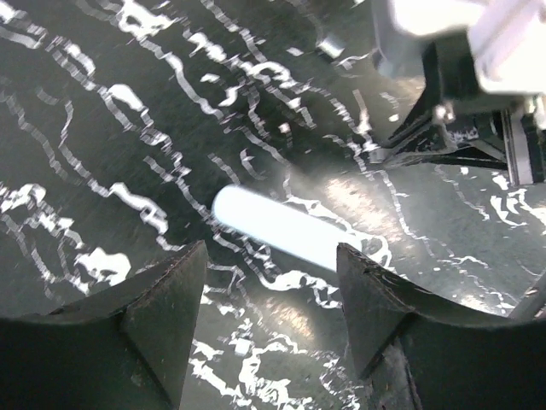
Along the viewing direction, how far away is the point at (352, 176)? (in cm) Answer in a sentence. The z-distance from the camera to the point at (352, 176) is 27.0 cm.
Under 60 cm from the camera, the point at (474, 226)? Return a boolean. True
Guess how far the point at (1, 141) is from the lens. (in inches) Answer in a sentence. The distance from the camera to the point at (1, 141) is 9.5 in.
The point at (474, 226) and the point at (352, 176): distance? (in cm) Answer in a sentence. The Euclidean distance from the point at (474, 226) to the point at (352, 176) measures 11.8 cm.
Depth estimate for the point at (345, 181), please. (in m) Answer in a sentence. The range from the camera to the point at (345, 181) is 0.270 m.
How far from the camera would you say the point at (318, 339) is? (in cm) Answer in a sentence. The distance between the lens and the point at (318, 339) is 27.7 cm.
